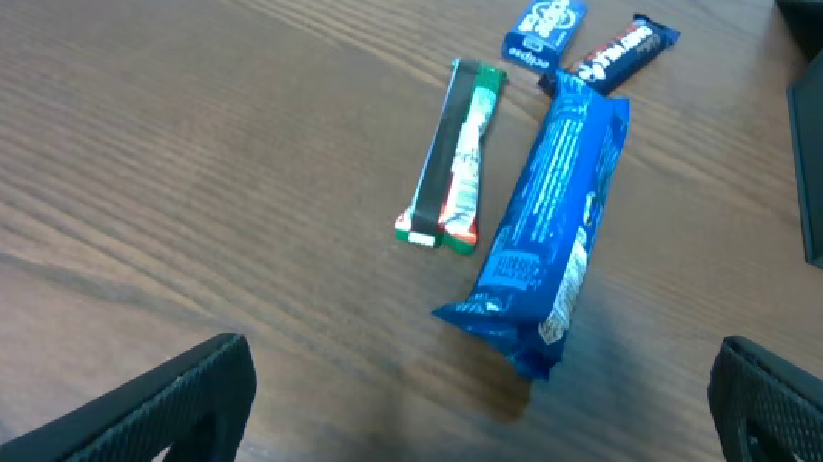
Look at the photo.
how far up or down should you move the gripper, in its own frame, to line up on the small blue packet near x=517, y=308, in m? 0.054 m down
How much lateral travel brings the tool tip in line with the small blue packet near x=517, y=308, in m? 0.015 m right
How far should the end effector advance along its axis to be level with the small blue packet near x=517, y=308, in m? 0.080 m
